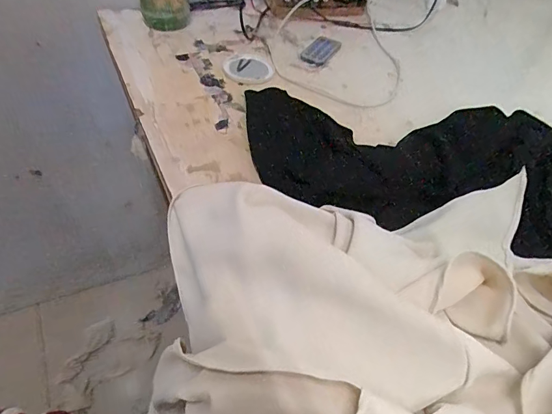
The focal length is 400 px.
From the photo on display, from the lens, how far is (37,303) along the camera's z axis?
1.10m

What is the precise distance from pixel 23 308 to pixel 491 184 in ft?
3.79

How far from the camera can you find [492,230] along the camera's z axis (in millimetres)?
389

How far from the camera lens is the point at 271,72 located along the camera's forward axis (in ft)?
1.92

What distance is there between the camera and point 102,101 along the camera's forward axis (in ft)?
2.66

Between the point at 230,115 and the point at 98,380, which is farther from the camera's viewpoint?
the point at 98,380

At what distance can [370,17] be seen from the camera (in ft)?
2.41

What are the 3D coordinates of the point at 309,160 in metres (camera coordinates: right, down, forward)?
(0.038, -0.052, 0.455)

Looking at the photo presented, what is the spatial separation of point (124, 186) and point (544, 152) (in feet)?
2.92

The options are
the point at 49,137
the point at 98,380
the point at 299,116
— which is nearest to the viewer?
the point at 299,116

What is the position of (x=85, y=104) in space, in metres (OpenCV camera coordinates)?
(-0.386, -0.208, 0.819)

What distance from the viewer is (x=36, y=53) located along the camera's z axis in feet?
2.28

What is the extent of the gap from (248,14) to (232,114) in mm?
277

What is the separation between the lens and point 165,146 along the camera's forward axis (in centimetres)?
47.3

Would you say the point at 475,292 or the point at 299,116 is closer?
the point at 475,292

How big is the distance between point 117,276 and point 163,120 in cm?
78.4

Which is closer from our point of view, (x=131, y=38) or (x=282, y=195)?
(x=282, y=195)

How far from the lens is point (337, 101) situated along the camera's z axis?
0.56 metres

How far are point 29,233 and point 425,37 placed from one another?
3.314 ft

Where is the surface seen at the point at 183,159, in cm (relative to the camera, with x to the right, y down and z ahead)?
(-10.4, -5.3, 45.1)

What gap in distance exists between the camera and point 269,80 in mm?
572

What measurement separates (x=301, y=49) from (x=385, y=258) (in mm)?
427

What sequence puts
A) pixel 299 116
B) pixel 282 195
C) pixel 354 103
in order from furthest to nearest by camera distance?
pixel 354 103 → pixel 299 116 → pixel 282 195
